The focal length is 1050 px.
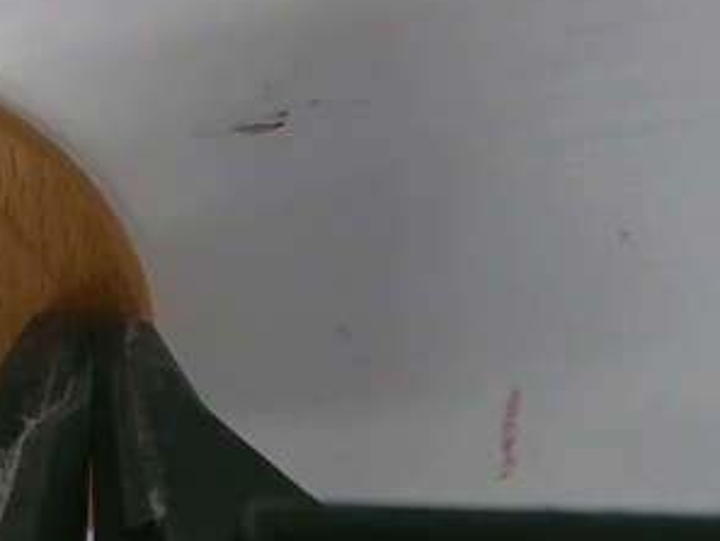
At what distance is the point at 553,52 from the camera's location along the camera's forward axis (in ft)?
0.51

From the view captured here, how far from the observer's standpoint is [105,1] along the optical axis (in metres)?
0.14

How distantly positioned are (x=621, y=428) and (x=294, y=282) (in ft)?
0.20

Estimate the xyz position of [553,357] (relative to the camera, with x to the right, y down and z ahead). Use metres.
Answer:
(0.029, 0.013, 0.176)

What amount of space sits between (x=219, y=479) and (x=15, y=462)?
18 mm

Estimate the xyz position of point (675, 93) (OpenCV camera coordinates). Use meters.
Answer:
(0.044, -0.026, 0.164)

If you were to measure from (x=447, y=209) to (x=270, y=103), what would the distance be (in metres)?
0.03

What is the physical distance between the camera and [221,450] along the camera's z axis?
9.6cm

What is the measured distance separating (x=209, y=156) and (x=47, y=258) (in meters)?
0.03

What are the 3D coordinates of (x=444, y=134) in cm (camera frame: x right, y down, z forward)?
(1.1, -2.0, 15.7)

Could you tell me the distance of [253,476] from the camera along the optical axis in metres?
0.09

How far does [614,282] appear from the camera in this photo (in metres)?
0.17

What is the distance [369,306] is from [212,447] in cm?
7.1

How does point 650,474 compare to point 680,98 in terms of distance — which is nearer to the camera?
point 680,98

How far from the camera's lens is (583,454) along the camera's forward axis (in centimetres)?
18.5

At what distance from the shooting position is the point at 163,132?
145mm

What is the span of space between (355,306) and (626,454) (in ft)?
0.18

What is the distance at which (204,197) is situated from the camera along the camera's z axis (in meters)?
0.15

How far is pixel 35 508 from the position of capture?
0.265 ft

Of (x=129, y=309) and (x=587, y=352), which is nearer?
(x=129, y=309)
